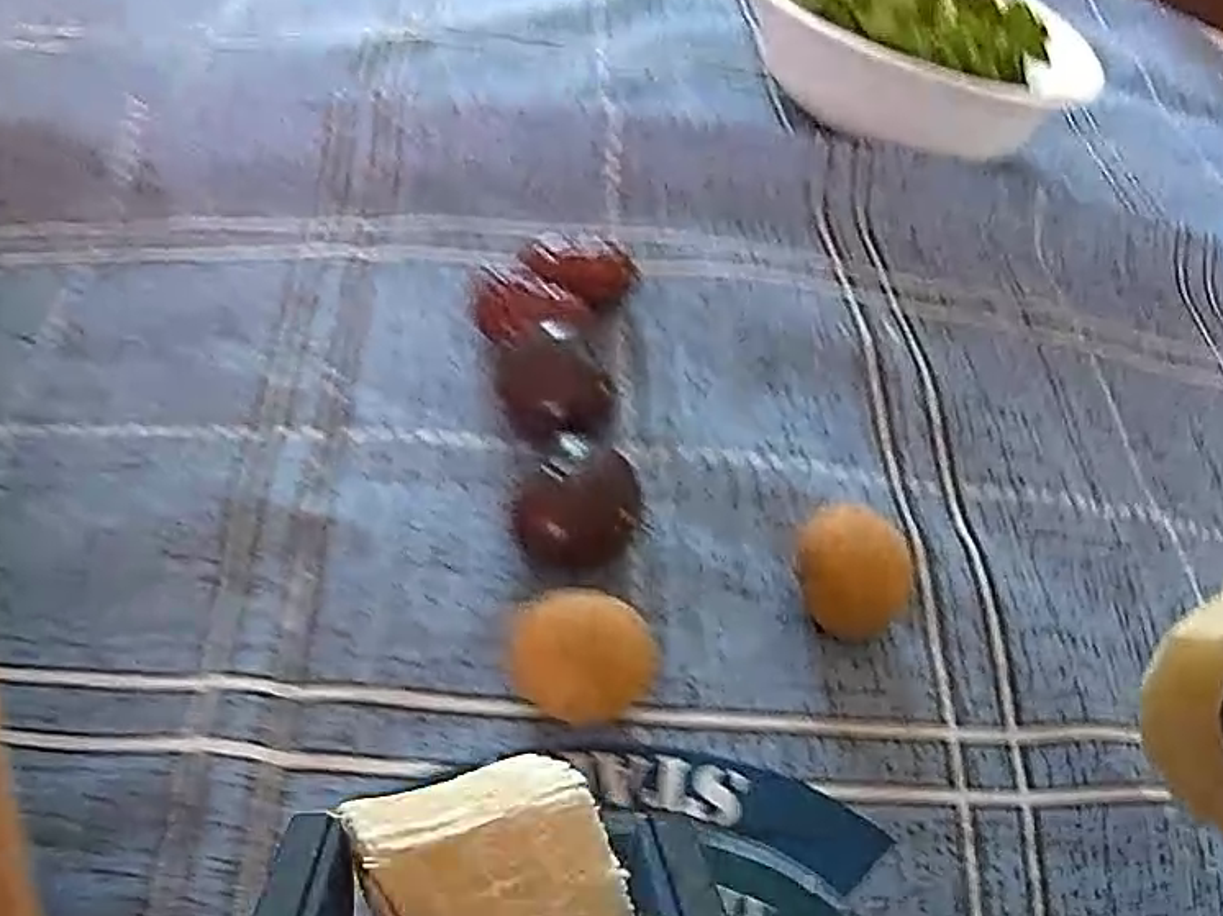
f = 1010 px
Is the tan round fruit at (586,656)'s width under 6 cm?
Answer: Yes
The tan round fruit at (586,656) — depth? No need to be exact.
Answer: About 19 cm
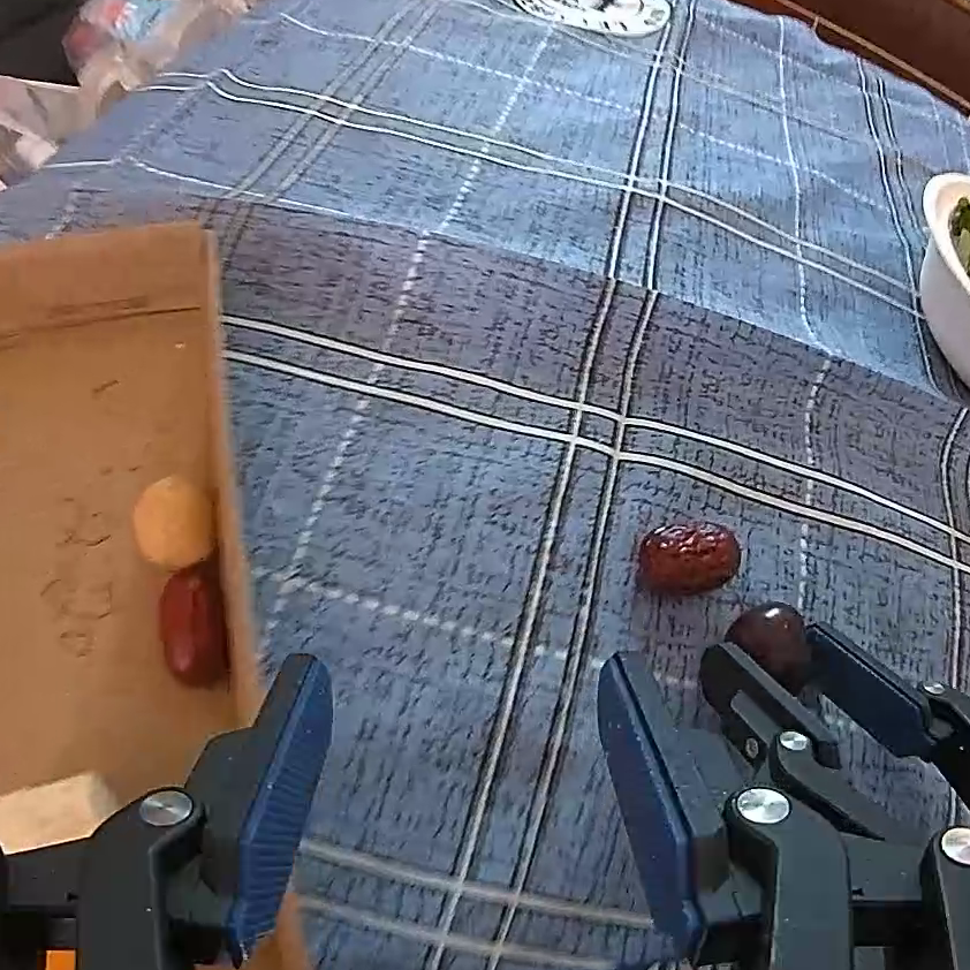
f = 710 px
Is the dark fruit at (680,555)'s width under 4 cm?
Answer: Yes
The dark fruit at (680,555) — depth? No need to be exact.
Answer: About 20 cm
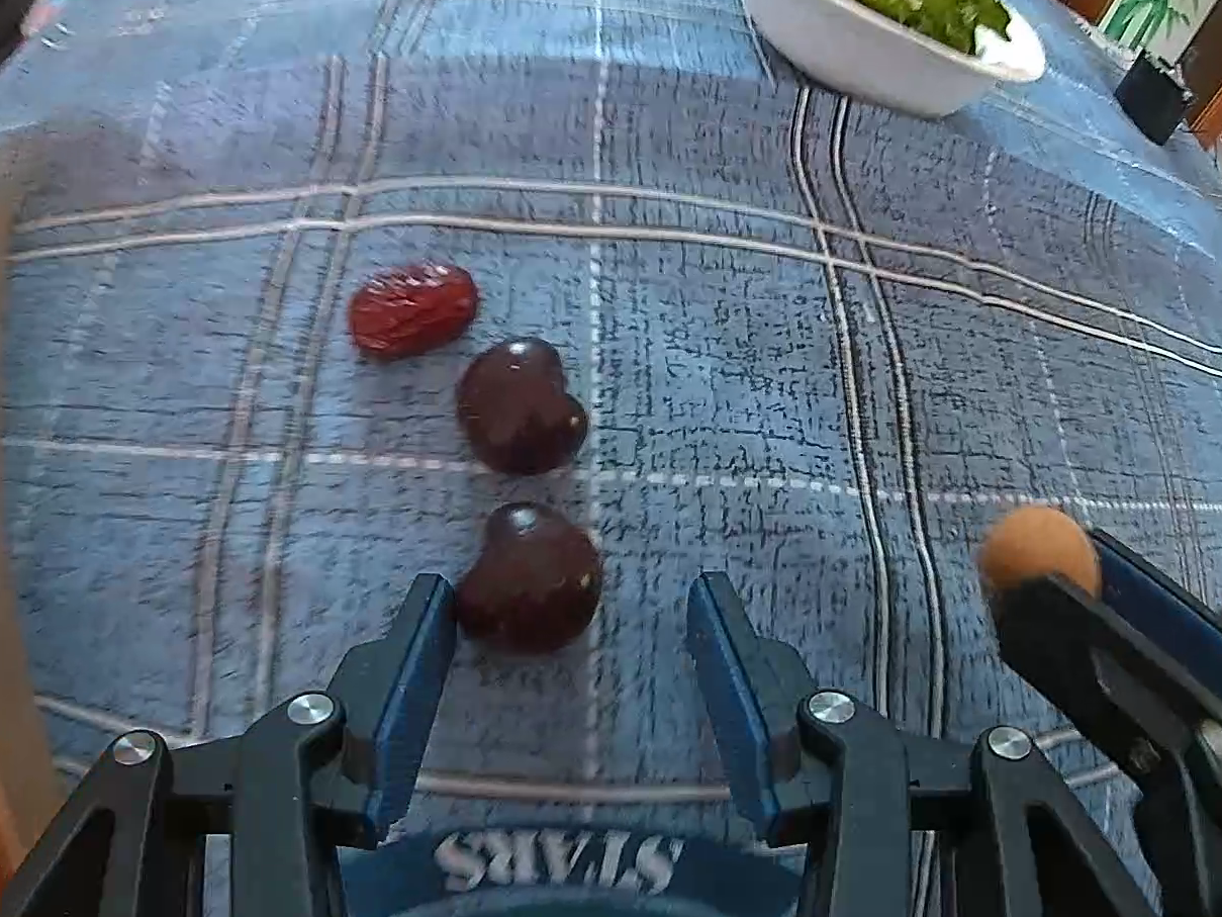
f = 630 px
Is the wrinkled red date at (411,309)'s width under 1 cm?
Answer: No
The wrinkled red date at (411,309) — depth? No need to be exact.
Answer: About 14 cm
